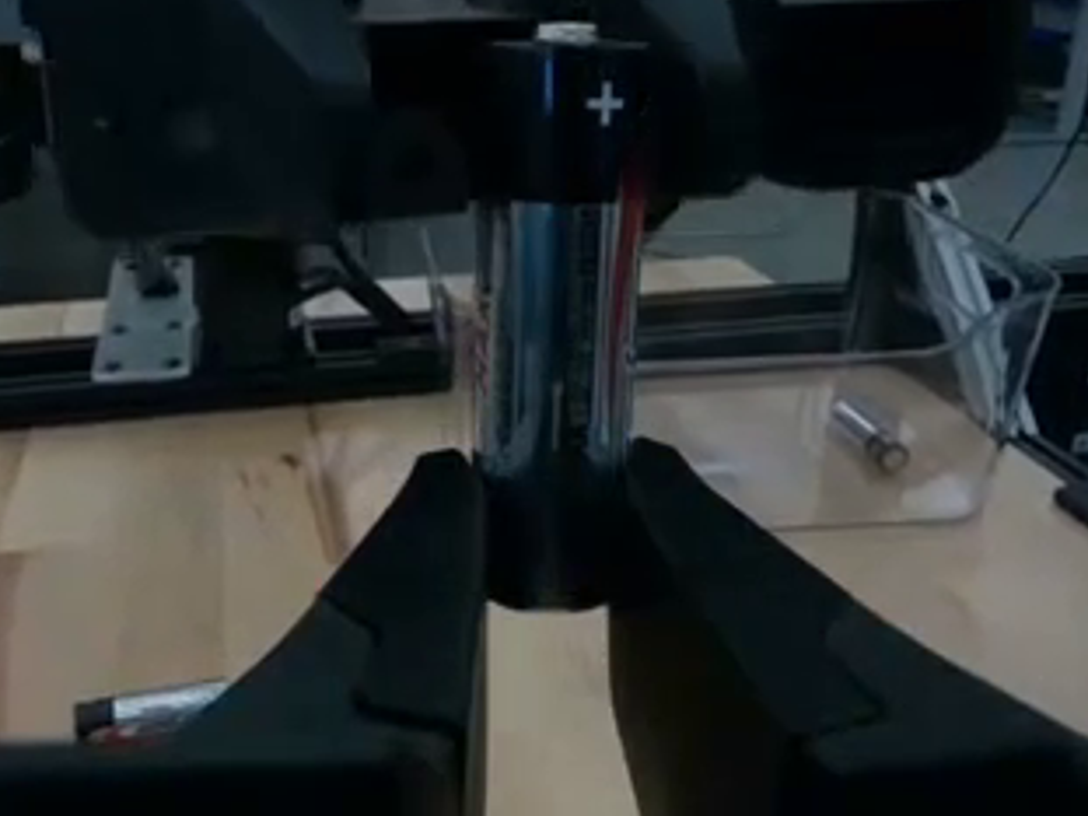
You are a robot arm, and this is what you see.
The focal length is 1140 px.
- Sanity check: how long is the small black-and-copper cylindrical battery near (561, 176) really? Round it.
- 5 centimetres
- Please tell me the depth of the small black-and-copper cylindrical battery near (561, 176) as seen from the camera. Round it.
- 9 centimetres
